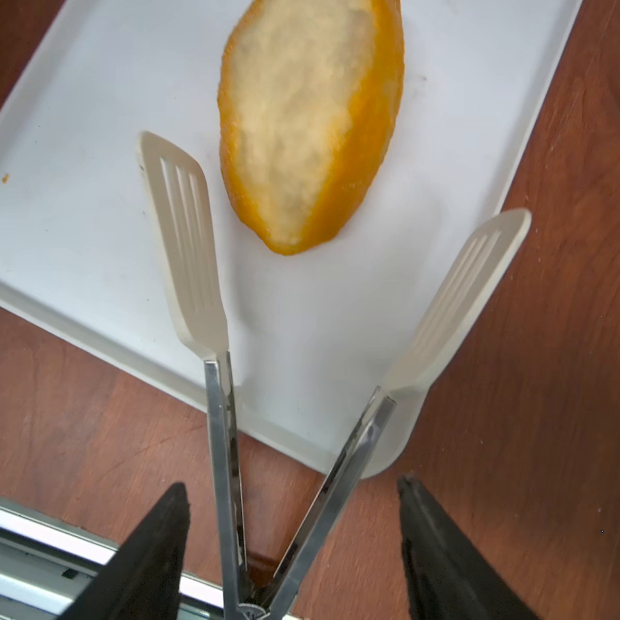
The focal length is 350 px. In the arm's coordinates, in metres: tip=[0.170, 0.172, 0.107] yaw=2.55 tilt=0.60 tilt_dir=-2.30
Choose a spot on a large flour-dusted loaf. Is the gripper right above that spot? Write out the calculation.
Large flour-dusted loaf: at (312, 61)
Where the gripper would land: (282, 427)
Gap right in the picture ≈ 0.007 m
Gap up in the picture ≈ 0.154 m
Picture right, in the arm's axes = (cos(yaw), sin(yaw)) = (cos(2.55), sin(2.55)) = (-0.830, 0.558)
Picture up, in the arm's axes = (-sin(yaw), cos(yaw)) = (-0.558, -0.830)
Move = gap right * picture right + gap up * picture up = 0.007 * (-0.830, 0.558) + 0.154 * (-0.558, -0.830) = (-0.092, -0.124) m
Goal = tip + move = (0.170, 0.172) + (-0.092, -0.124) = (0.078, 0.048) m
Distance to move = sqrt((-0.092)^2 + (-0.124)^2) = 0.154 m
Lined up (within 0.02 m)? 0.154 >= 0.02, so no
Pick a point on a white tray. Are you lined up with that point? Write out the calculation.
White tray: at (44, 233)
Where the gripper would land: (282, 427)
Gap right in the picture ≈ -0.132 m
Gap up in the picture ≈ 0.097 m
Picture right, in the arm's axes = (cos(yaw), sin(yaw)) = (cos(2.55), sin(2.55)) = (-0.830, 0.558)
Picture up, in the arm's axes = (-sin(yaw), cos(yaw)) = (-0.558, -0.830)
Move = gap right * picture right + gap up * picture up = -0.132 * (-0.830, 0.558) + 0.097 * (-0.558, -0.830) = (0.055, -0.154) m
Goal = tip + move = (0.170, 0.172) + (0.055, -0.154) = (0.225, 0.018) m
Distance to move = sqrt(0.055^2 + (-0.154)^2) = 0.164 m
Lined up (within 0.02 m)? 0.164 >= 0.02, so no
